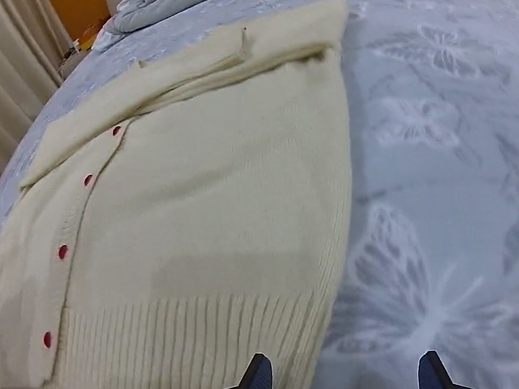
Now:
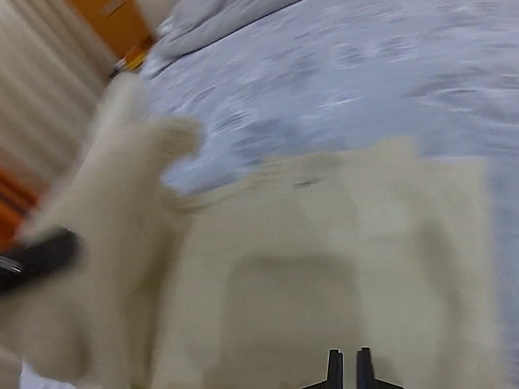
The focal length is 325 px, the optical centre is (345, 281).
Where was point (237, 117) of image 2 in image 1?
hidden
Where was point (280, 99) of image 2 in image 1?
hidden
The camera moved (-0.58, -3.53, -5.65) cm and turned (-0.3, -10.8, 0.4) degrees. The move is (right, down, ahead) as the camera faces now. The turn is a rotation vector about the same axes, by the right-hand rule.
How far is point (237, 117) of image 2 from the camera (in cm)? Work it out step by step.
Same point in image 1: hidden, so can't triangulate
Estimated depth ≈ 44.5 cm
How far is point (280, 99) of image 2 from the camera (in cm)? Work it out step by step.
Same point in image 1: hidden, so can't triangulate
Estimated depth ≈ 42.7 cm
